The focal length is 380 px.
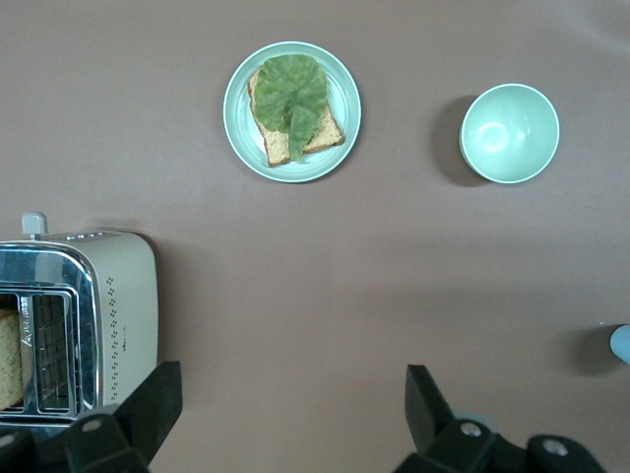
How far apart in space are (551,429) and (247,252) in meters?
0.572

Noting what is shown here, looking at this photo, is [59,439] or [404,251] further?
[404,251]

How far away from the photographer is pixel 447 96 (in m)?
0.566

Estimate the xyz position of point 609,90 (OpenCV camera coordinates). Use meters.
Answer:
(0.434, -0.224, 0.563)

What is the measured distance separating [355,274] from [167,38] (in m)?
0.452

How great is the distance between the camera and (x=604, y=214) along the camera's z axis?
582mm

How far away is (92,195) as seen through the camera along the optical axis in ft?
1.924

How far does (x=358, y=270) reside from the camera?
595mm

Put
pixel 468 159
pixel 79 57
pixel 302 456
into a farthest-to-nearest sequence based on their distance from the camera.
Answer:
pixel 302 456 → pixel 79 57 → pixel 468 159

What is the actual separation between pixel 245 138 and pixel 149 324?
0.307 meters

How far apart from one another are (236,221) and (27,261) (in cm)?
26.6

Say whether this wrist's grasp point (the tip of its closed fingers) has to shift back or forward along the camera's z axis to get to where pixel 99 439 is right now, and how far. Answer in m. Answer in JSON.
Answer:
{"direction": "back", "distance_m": 0.066}

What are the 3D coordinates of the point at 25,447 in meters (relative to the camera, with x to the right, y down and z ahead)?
(-0.074, 0.052, 0.096)

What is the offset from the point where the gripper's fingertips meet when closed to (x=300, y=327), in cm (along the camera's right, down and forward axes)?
(-1.7, 7.5, 44.1)

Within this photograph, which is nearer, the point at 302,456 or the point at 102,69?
the point at 102,69

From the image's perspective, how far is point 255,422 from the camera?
62.3 cm

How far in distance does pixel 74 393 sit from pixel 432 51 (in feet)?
2.145

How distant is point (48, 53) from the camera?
0.564 metres

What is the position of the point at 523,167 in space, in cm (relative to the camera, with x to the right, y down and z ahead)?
(29.4, -10.6, 54.3)

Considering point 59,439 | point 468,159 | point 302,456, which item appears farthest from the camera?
point 302,456

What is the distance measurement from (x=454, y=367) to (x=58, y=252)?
572mm

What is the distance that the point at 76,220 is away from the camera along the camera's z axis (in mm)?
590

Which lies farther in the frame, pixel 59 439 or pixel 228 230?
pixel 228 230

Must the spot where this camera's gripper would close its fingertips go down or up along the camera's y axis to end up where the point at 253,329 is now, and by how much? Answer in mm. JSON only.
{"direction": "down", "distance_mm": 79}

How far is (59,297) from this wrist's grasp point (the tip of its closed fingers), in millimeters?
396

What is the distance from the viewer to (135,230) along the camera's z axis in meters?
0.592

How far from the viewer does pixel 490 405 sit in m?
0.616
